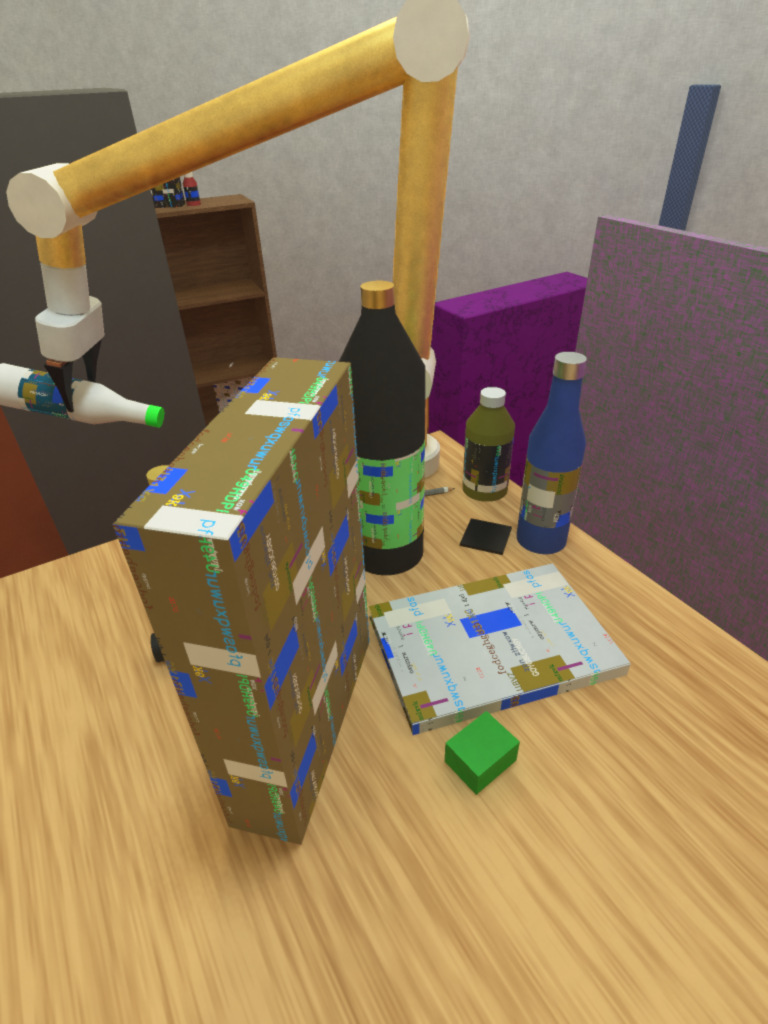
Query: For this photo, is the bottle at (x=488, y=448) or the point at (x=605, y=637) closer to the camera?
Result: The point at (x=605, y=637)
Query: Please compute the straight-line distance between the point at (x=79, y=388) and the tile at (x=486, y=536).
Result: Approx. 608 mm
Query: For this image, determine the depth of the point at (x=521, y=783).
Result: Approx. 488 mm
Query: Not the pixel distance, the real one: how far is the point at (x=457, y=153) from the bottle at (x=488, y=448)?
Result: Approx. 2281 mm
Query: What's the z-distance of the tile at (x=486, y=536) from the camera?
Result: Approx. 732 mm
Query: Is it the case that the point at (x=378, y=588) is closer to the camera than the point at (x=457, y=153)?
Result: Yes
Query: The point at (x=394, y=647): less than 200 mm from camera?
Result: No
